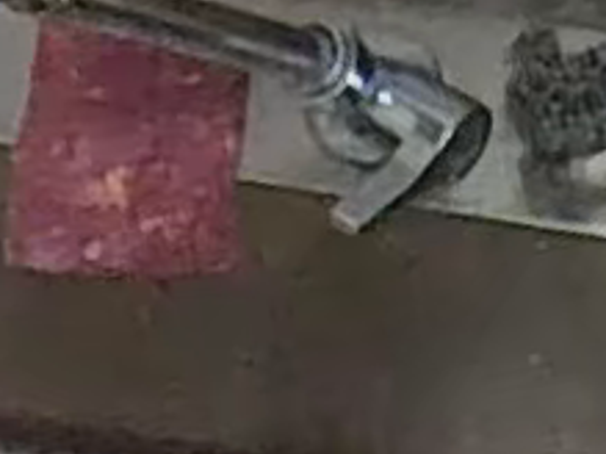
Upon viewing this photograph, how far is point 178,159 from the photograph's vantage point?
0.63 meters

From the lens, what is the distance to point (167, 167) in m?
0.63

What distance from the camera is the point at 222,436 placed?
88.8 cm

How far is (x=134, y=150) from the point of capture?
63.3 cm

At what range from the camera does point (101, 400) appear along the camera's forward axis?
0.88m

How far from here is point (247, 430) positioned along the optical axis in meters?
0.89

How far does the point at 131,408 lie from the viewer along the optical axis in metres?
0.88

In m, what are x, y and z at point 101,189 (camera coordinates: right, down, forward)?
(-0.068, -0.013, 0.629)

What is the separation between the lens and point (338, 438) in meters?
0.89

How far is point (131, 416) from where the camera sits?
882 mm
